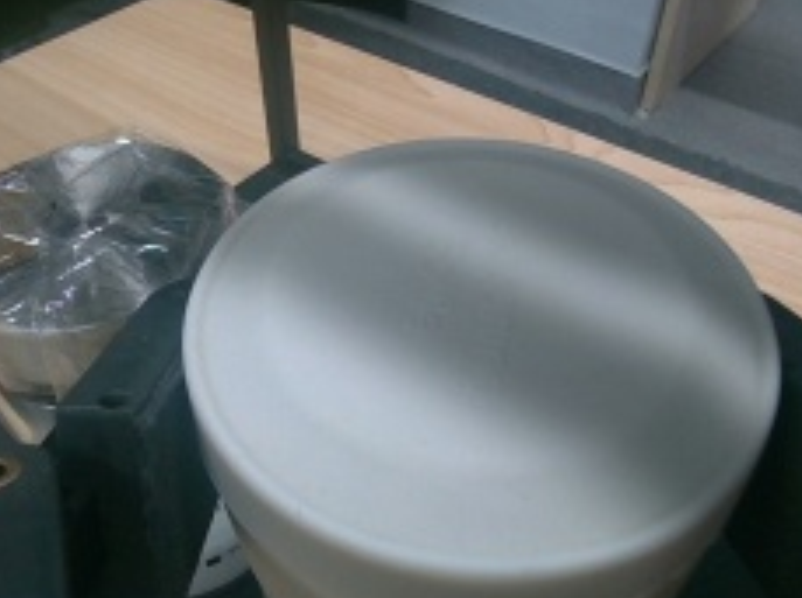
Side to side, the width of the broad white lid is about 5.8 centimeters.
